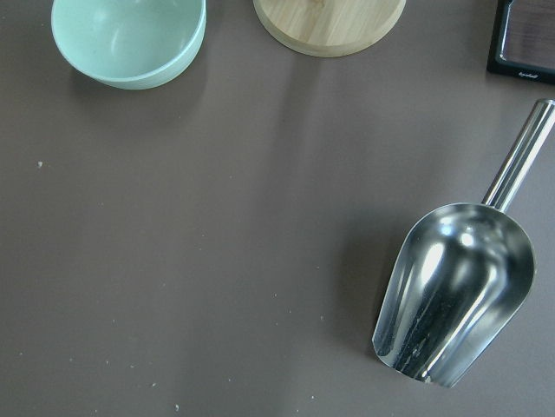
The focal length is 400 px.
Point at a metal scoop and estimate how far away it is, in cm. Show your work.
Location: (455, 296)
Opposite edges: (440, 207), (531, 285)
Size in the image = √((531 − 440)² + (285 − 207)²) = 120 px
Physical size ≈ 8.7 cm
Distance from the camera = focal length × physical size / size in the image = 400 × 8.7 / 120 = 29.0 cm
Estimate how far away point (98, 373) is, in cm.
34.3
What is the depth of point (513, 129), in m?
0.36
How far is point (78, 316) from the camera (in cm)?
35.3
